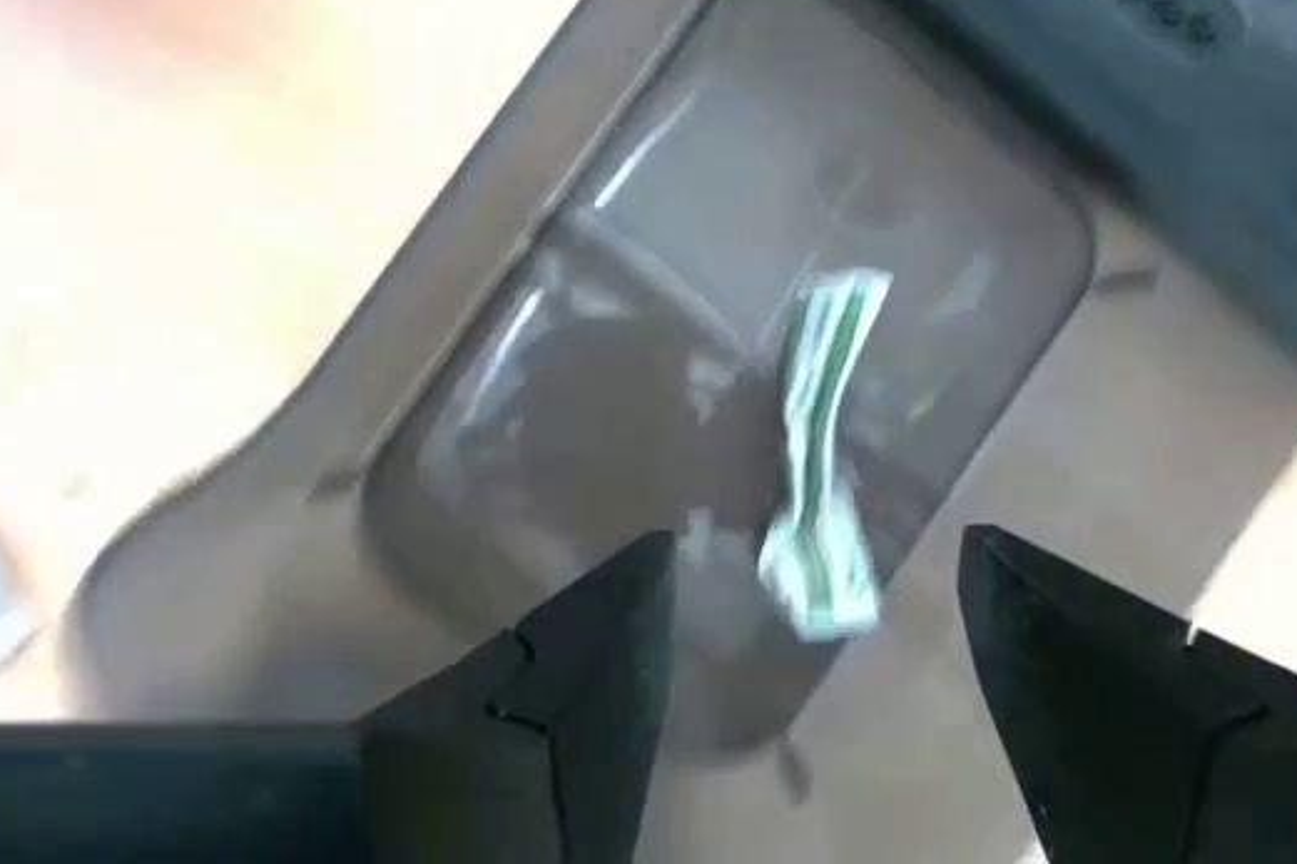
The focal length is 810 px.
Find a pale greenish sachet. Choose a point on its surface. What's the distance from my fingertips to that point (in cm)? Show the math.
Where the fingertips would meet: pixel (814, 561), depth ≈ 10.9 cm
Pale greenish sachet: pixel (822, 456), depth ≈ 19.5 cm
Forward = object depth − fingertip depth = 19.5 − 10.9 = 8.6 cm
Right of the fingertips ≈ 1.0 cm
Down from the fingertips ≈ -1.0 cm
Total distance = √(forward² + right² + down²) = √(8.6² + 1.0² + (-1.0)²) = 8.7 cm
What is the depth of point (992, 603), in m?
0.094
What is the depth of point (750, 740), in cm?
20.0
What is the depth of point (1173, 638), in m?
0.071
